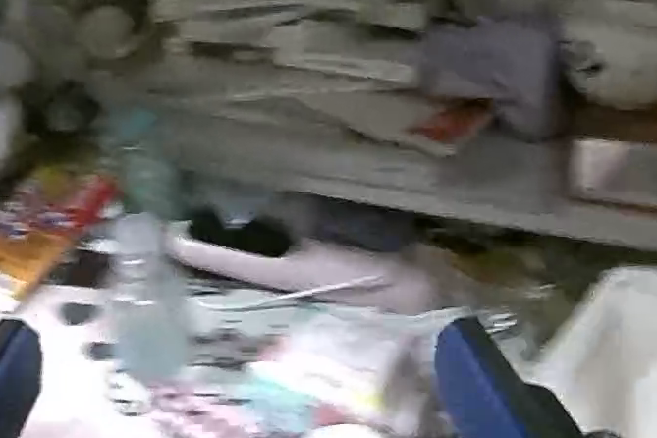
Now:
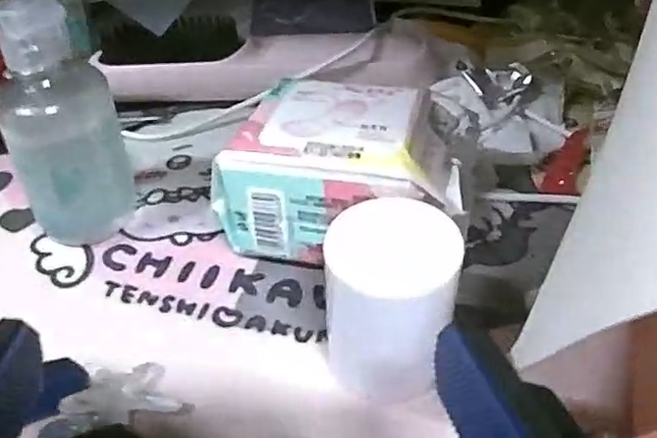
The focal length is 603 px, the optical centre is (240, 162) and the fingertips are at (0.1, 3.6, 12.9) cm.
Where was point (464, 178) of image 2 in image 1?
[424, 403]
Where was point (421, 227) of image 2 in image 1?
out of view
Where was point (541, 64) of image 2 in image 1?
[527, 306]
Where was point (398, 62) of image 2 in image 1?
[410, 289]
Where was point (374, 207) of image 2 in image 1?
[340, 431]
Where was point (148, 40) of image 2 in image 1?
[221, 229]
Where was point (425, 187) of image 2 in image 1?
[380, 421]
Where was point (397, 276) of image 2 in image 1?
out of view
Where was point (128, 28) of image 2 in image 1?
[207, 212]
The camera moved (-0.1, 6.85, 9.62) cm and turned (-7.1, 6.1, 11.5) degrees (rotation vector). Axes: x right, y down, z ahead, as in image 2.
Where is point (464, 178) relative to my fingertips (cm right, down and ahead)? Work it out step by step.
Same point in image 1: (424, 403)
Lens distortion: too large to triangulate
Estimated depth ≈ 22.5 cm
Right of the camera ≈ 8.8 cm
Down from the camera ≈ 0.6 cm
Offset = (right, down, depth) - fingertips = (8.8, 0.6, 22.5) - (0.1, 3.6, 12.9) = (8.7, -3.0, 9.6) cm
Would the fingertips close on that exact spot? no
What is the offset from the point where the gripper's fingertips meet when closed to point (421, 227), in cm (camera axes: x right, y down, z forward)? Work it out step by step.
Same point in image 1: out of view, so can't triangulate
Estimated depth ≈ 16.6 cm
Right of the camera ≈ 5.2 cm
Down from the camera ≈ 1.8 cm
Offset = (right, down, depth) - fingertips = (5.2, 1.8, 16.6) - (0.1, 3.6, 12.9) = (5.1, -1.8, 3.7) cm
Would the fingertips close on that exact spot? no
